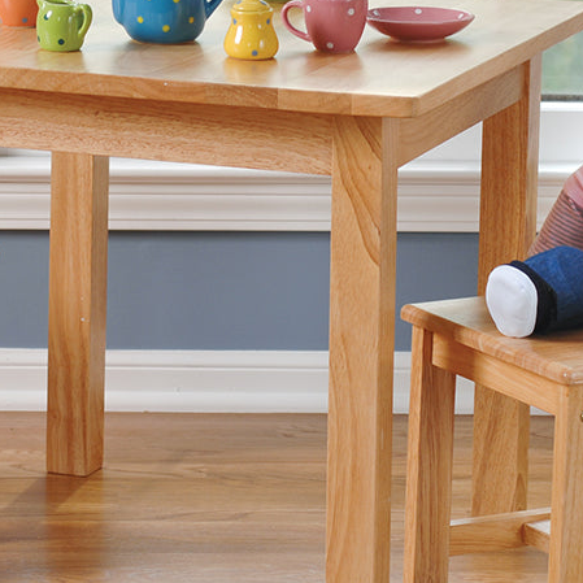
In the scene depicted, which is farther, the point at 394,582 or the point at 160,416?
the point at 160,416

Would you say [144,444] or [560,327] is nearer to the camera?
[560,327]

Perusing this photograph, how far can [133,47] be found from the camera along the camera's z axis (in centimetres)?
462

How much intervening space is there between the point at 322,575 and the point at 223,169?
154cm

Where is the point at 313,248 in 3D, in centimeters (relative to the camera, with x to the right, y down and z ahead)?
(4, -8, 654)

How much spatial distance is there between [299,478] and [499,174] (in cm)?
83

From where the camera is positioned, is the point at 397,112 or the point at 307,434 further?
the point at 307,434

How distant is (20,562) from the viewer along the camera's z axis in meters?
5.14

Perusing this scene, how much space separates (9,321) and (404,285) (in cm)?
75

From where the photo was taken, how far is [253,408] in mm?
6590

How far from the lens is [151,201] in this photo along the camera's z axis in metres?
6.43

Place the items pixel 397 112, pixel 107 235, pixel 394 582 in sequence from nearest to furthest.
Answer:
pixel 397 112 < pixel 394 582 < pixel 107 235

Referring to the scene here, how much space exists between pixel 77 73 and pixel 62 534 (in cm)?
125

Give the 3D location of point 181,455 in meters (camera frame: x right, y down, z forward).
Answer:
(-0.19, 0.29, 6.10)

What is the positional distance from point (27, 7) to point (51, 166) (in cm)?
112

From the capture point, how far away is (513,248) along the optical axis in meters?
5.30

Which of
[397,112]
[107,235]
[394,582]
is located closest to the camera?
[397,112]

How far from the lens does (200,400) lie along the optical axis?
21.6ft

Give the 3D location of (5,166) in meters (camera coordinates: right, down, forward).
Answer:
(-0.53, -0.23, 6.39)

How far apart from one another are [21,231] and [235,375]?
0.50 meters

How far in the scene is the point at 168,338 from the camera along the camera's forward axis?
6.59 m

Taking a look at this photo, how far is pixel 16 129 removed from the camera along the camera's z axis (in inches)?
179

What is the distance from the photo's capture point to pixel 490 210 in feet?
17.5
